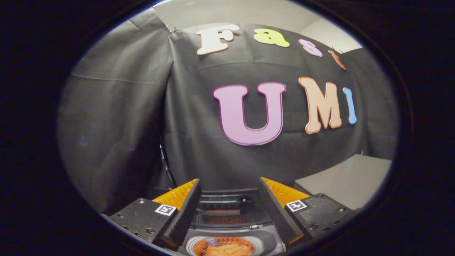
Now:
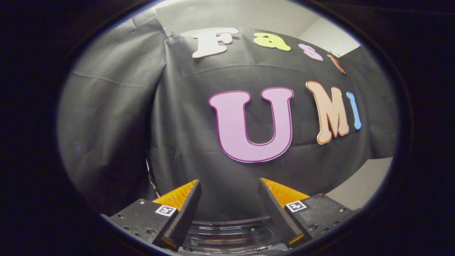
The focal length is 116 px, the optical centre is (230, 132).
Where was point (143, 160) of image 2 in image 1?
[158, 146]
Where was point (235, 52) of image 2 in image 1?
[236, 49]
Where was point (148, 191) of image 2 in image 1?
[161, 173]
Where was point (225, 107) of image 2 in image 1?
[227, 98]
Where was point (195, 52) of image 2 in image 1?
[199, 49]
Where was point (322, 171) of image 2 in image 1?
[312, 158]
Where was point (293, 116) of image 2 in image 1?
[284, 107]
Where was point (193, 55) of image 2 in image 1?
[197, 52]
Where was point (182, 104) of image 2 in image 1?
[190, 96]
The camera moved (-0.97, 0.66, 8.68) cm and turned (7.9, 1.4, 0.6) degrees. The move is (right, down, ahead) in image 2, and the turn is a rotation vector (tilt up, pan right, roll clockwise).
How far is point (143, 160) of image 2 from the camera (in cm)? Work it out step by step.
In image 1: (158, 146)
Lens distortion: too large to triangulate
Depth by eye: about 29.5 cm
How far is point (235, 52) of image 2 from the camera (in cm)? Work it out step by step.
In image 1: (236, 49)
Lens distortion: too large to triangulate
Depth by eye: about 40.9 cm
